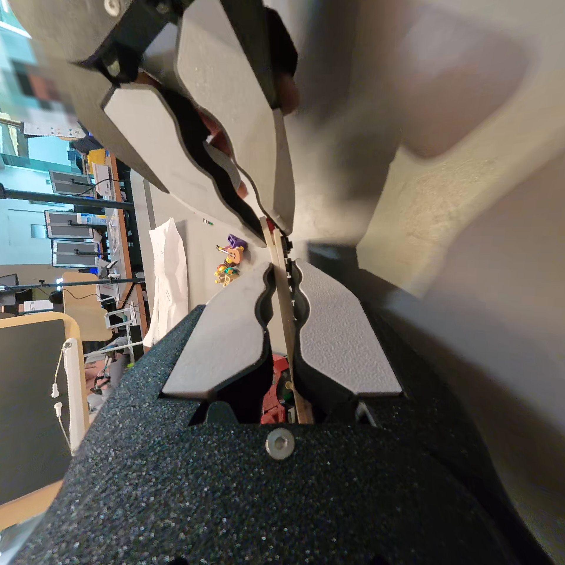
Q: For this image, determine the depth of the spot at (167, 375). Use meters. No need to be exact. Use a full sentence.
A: The range from the camera to the spot at (167, 375) is 0.07 m.
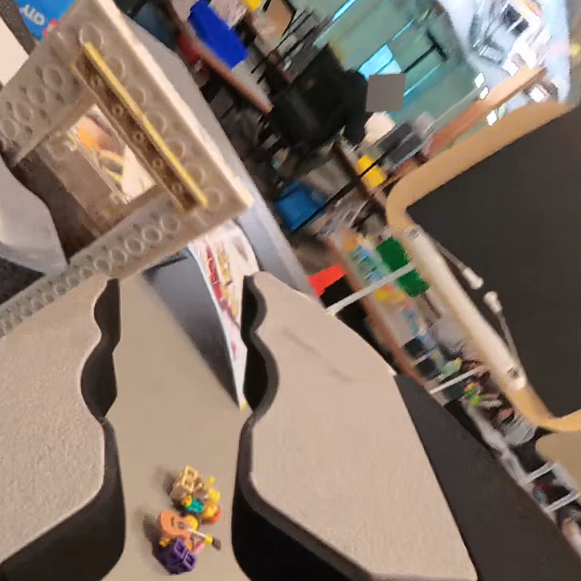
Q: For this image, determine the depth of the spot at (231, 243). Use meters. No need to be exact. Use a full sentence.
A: The range from the camera to the spot at (231, 243) is 0.48 m.
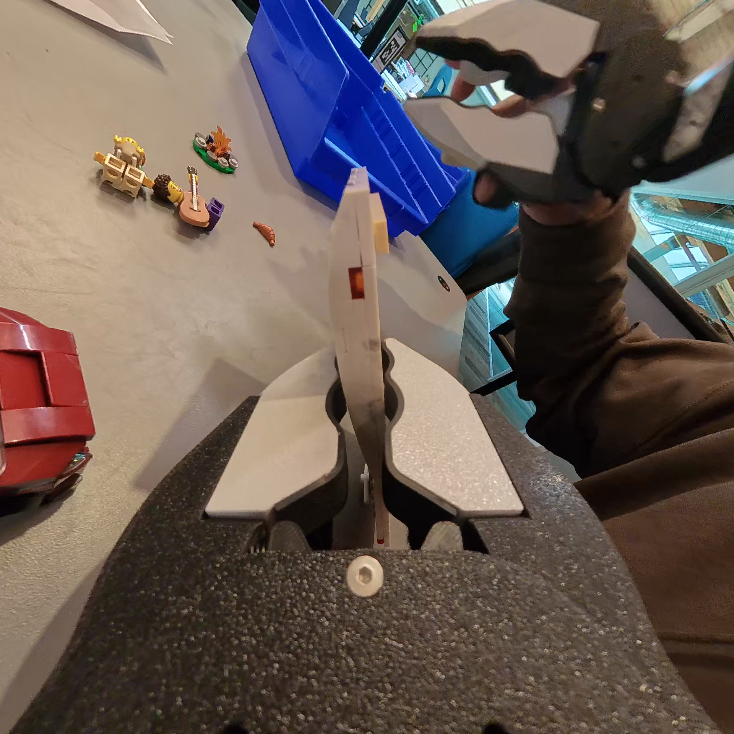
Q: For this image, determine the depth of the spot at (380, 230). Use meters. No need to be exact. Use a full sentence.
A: The range from the camera to the spot at (380, 230) is 0.08 m.
